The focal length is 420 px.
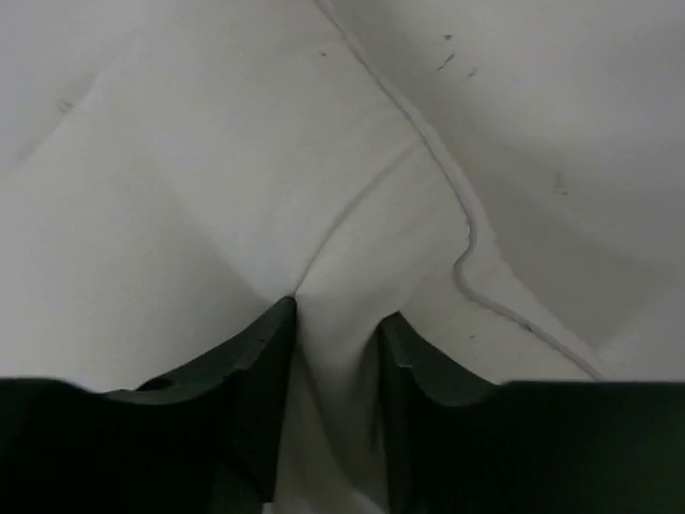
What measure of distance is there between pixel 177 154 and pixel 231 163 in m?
0.027

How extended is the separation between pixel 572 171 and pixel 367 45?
12.5cm

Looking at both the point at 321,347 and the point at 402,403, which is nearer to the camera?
the point at 402,403

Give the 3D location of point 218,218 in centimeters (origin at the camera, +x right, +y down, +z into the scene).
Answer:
(-5.6, -1.5, 17.7)

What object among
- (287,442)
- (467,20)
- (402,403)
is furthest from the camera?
(467,20)

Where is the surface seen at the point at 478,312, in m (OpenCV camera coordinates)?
(0.054, 0.025, 0.179)

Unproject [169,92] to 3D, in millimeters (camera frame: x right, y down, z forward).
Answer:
(-79, -70, 182)

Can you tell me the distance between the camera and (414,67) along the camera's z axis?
0.219 m

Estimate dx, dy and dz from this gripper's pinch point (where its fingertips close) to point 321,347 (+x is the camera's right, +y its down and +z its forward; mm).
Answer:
(-5, 14, 1)

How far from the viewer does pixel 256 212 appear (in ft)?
0.563

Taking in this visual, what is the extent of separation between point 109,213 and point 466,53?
18.7 cm

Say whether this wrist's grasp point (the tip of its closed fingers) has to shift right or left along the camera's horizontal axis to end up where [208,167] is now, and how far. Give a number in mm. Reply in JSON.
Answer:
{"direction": "left", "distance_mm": 55}

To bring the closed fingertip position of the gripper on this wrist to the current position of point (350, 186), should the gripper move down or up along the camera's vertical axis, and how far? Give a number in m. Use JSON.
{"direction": "up", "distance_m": 0.045}

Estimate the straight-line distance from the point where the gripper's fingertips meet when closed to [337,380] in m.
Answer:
0.026

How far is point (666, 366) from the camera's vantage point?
0.749ft

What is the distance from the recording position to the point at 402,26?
215 mm

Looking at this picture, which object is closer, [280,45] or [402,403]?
[402,403]

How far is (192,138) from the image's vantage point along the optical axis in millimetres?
179

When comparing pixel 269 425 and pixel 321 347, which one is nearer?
pixel 269 425

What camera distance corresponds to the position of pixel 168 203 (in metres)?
0.184

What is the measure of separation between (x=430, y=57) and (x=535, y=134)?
0.067 m

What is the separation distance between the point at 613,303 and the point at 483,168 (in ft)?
0.338

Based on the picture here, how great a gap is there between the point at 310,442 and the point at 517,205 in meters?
0.159

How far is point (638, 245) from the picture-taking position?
216mm

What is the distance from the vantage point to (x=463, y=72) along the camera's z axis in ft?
0.701

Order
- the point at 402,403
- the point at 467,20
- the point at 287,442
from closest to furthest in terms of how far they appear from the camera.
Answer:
the point at 402,403 < the point at 287,442 < the point at 467,20

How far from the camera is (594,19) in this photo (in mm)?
192
